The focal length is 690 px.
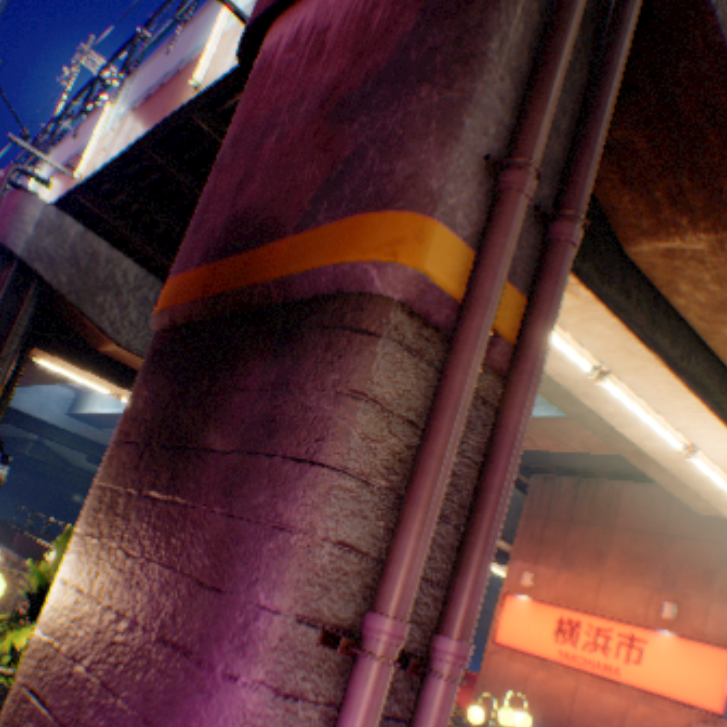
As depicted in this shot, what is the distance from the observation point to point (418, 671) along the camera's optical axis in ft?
12.2

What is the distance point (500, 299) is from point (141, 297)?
14.1 meters

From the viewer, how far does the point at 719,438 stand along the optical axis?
360 inches

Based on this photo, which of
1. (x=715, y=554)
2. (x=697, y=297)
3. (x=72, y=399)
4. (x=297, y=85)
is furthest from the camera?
(x=72, y=399)

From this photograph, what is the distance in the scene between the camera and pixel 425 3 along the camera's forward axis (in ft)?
15.8

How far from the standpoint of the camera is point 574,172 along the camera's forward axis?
4.65 meters

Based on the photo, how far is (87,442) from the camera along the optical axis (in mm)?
38643

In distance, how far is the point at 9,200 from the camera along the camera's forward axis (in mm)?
15432

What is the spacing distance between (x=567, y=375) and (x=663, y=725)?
13505mm

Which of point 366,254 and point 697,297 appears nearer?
point 366,254

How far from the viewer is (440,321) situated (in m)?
4.17

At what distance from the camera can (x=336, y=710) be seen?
3.52 m

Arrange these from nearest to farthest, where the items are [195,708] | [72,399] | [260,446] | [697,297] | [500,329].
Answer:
[195,708] → [260,446] → [500,329] → [697,297] → [72,399]

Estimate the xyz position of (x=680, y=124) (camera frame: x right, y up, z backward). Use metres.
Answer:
(2.48, 1.86, -5.96)

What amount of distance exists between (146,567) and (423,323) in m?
2.34

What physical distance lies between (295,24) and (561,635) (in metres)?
18.6

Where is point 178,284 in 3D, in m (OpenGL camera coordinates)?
(-1.58, 0.65, -5.85)

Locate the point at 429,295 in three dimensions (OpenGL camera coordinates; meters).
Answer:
(0.36, 0.37, -4.05)

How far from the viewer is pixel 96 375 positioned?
57.3 feet

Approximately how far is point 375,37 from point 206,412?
288 cm

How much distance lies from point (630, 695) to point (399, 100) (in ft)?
60.8

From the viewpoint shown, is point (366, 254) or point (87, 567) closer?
point (366, 254)

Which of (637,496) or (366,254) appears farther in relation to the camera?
(637,496)
